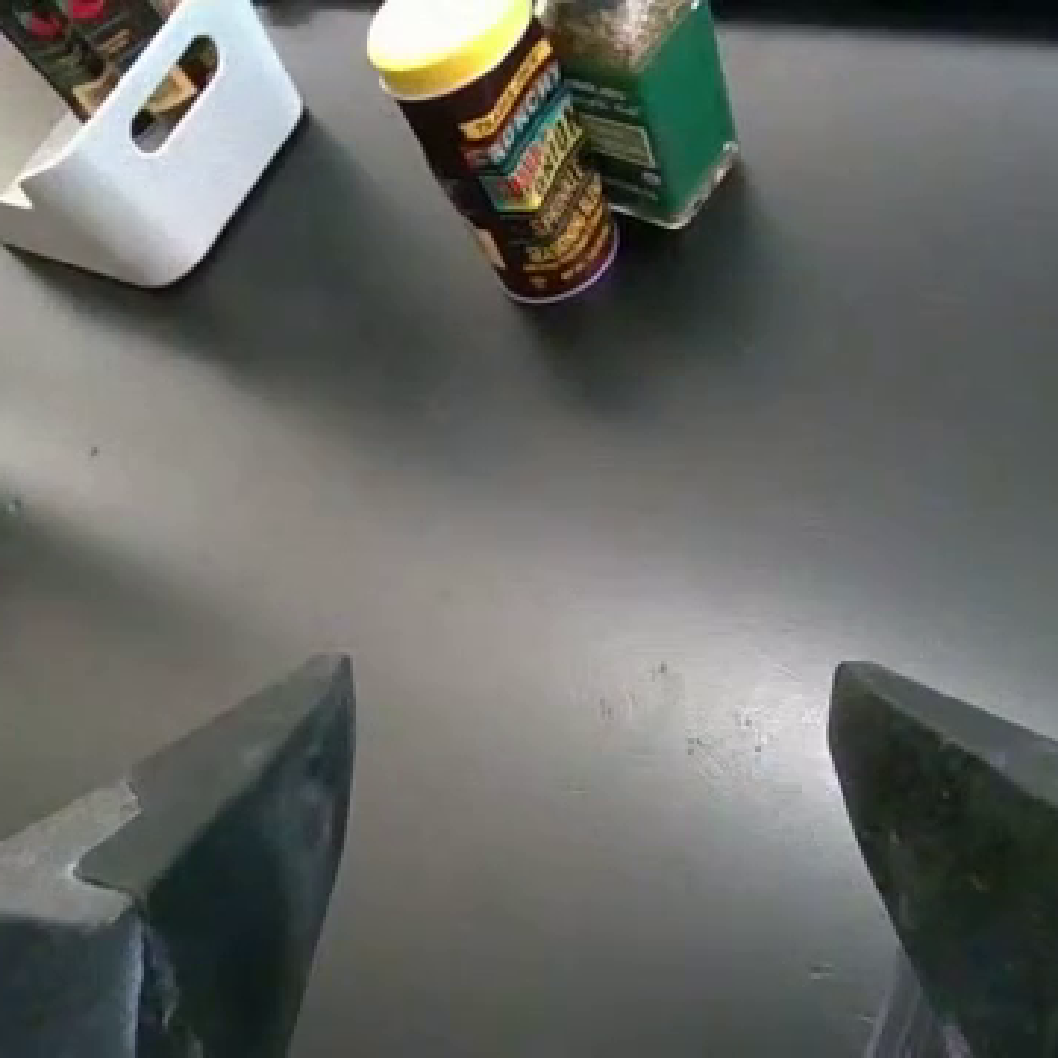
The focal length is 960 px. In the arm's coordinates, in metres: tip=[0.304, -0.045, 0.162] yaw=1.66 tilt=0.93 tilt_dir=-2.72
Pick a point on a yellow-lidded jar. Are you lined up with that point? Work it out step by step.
Yellow-lidded jar: pixel (459, 54)
Spot straight below the gripper: (814, 900)
Gap right in the image ≈ -0.053 m
Gap up in the image ≈ 0.223 m
Image right, in the arm's axes = (cos(yaw), sin(yaw)) = (cos(1.66), sin(1.66)) = (-0.089, 0.996)
Image up, in the arm's axes = (-sin(yaw), cos(yaw)) = (-0.996, -0.089)
Move = gap right × image right + gap up × image up = -0.053 × (-0.089, 0.996) + 0.223 × (-0.996, -0.089) = (-0.217, -0.073) m
Goal = tip + move = (0.304, -0.045) + (-0.217, -0.073) = (0.087, -0.118) m
Distance to move = √((-0.217)² + (-0.073)²) = 0.229 m
Lined up (within 0.02 m)? 0.229 ≥ 0.02, so no
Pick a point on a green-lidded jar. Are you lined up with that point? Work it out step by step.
Green-lidded jar: pixel (636, 45)
Spot straight below the gripper: (814, 900)
Gap right in the image ≈ -0.008 m
Gap up in the image ≈ 0.243 m
Image right, in the arm's axes = (cos(yaw), sin(yaw)) = (cos(1.66), sin(1.66)) = (-0.089, 0.996)
Image up, in the arm's axes = (-sin(yaw), cos(yaw)) = (-0.996, -0.089)
Move = gap right × image right + gap up × image up = -0.008 × (-0.089, 0.996) + 0.243 × (-0.996, -0.089) = (-0.241, -0.030) m
Goal = tip + move = (0.304, -0.045) + (-0.241, -0.030) = (0.063, -0.075) m
Distance to move = √((-0.241)² + (-0.030)²) = 0.243 m
Lined up (within 0.02 m)? 0.243 ≥ 0.02, so no
